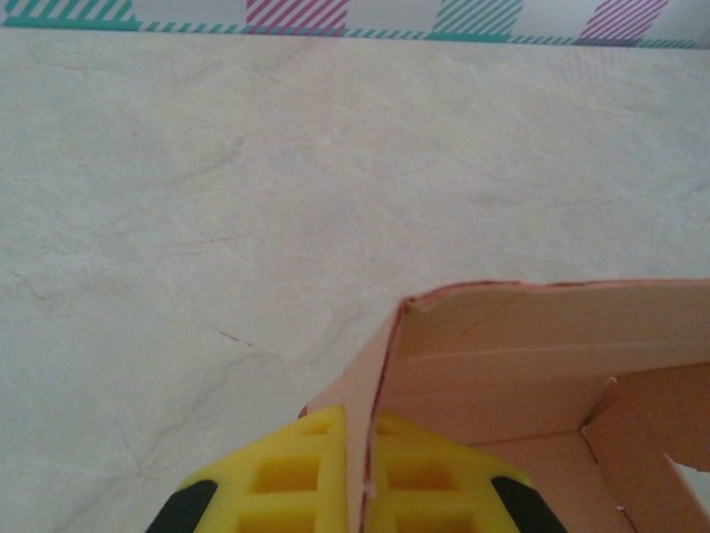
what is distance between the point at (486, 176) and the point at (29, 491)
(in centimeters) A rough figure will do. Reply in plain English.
Approximately 30 cm.
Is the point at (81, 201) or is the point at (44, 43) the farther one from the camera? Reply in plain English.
The point at (44, 43).
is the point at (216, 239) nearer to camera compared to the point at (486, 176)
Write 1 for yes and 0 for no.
1
